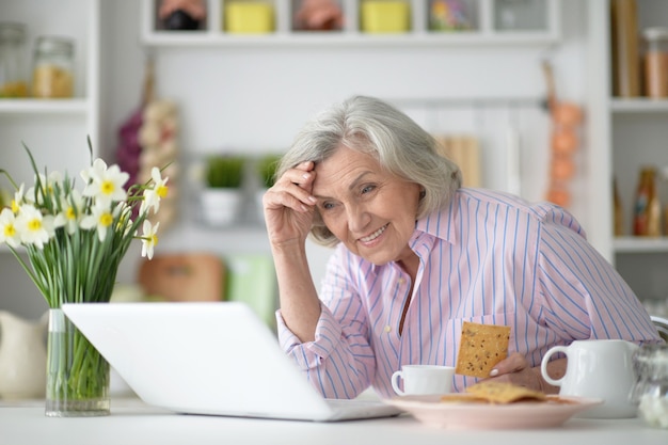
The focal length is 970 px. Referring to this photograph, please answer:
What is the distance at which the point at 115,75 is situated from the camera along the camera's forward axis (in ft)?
11.0

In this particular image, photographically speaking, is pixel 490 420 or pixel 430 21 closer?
pixel 490 420

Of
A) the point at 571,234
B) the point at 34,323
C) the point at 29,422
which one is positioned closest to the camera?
the point at 29,422

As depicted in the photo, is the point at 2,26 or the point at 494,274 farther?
the point at 2,26

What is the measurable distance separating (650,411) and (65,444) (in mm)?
661

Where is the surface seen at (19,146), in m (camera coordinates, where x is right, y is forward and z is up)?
(-1.08, 3.34, 0.26)

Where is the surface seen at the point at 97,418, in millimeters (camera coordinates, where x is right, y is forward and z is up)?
(-311, 1277, -259)

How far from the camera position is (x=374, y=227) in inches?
69.3

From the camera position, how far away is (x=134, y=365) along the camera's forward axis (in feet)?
4.21

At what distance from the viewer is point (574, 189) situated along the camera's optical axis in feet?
10.9

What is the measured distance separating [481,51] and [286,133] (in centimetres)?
73

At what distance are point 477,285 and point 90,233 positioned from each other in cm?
72

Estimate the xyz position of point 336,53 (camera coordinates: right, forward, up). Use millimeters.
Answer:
(9, 3344, 581)

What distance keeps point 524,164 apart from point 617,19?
0.56 m

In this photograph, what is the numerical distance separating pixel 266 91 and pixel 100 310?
2216mm

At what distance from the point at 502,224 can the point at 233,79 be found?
1.83 m

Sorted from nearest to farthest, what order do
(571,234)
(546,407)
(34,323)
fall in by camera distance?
(546,407) → (571,234) → (34,323)

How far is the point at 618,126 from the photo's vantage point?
10.9ft

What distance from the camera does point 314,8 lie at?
3.25 m

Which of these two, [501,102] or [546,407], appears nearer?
[546,407]

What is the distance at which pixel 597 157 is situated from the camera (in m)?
3.17

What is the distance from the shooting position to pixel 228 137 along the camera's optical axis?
3352 millimetres
